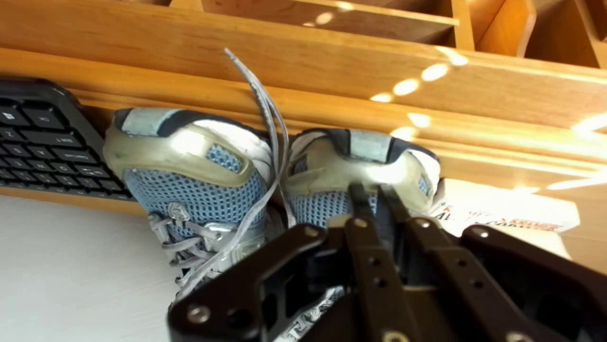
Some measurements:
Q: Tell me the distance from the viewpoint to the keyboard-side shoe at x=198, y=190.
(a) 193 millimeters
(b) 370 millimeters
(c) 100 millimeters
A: a
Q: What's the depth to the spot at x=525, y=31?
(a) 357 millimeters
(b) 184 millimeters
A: a
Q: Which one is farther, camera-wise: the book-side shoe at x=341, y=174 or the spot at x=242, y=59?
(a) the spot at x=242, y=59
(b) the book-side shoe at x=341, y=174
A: a
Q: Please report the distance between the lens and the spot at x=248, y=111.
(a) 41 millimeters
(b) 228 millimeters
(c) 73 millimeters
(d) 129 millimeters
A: b
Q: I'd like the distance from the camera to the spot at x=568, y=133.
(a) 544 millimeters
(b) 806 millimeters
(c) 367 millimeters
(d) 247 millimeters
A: d
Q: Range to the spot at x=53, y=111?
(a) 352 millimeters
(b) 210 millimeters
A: b
